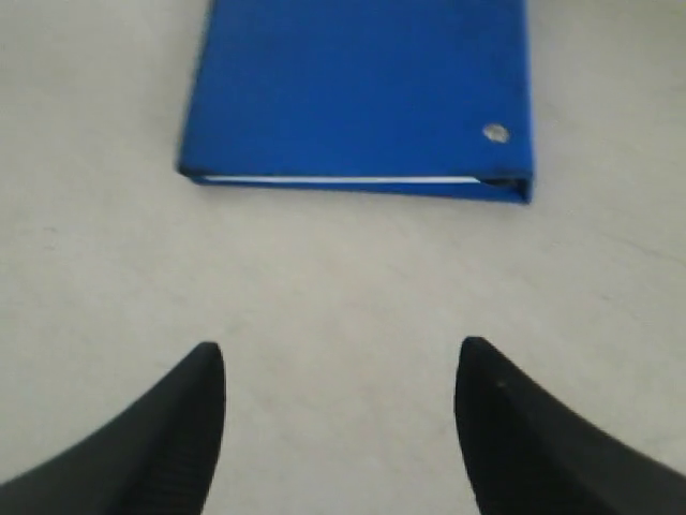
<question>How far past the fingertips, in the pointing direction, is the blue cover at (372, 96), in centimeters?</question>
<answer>Estimated 13 centimeters.</answer>
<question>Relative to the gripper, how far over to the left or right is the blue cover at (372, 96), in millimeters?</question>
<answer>It's 13 millimeters to the right.</answer>
